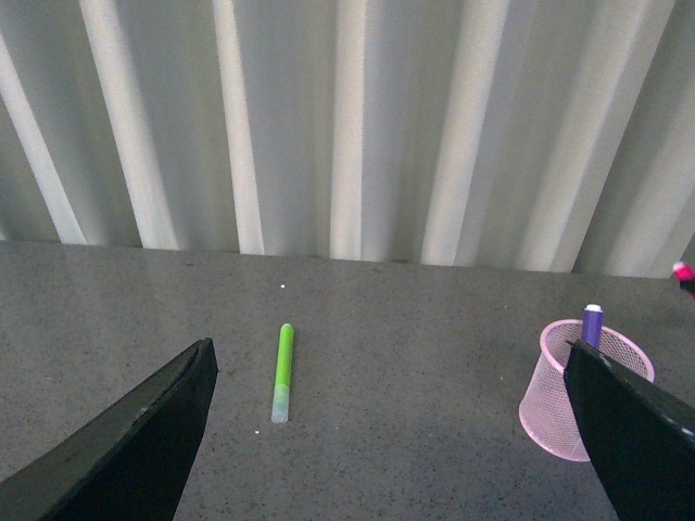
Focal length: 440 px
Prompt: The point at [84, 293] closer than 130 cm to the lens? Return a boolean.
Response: True

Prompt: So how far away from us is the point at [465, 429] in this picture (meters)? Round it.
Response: ~0.42 m.

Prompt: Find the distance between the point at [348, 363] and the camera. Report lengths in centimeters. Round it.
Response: ~49 cm.

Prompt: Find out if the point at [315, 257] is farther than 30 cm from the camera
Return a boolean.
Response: True

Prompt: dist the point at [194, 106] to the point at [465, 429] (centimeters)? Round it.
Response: ~54 cm.

